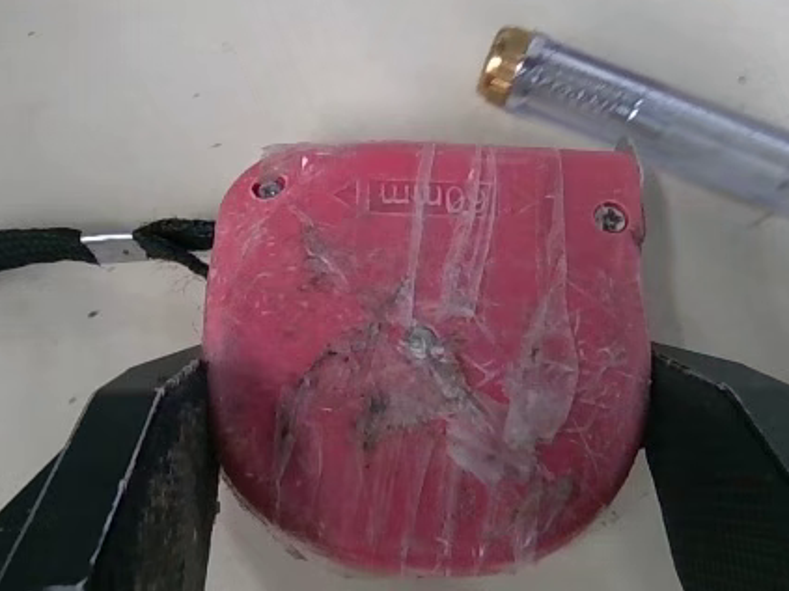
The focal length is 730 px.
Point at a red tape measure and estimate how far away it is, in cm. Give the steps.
Position in the image: (422, 407)
Edge pixels: (206, 358), (648, 358)
Apparent span = 648 - 206 = 442 px
True span ~ 5.5 cm
Depth = focal length * true span / apparent span = 730 * 5.5 / 442 = 9.1 cm
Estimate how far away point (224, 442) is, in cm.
9.0
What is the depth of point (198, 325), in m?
0.112
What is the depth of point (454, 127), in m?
0.123
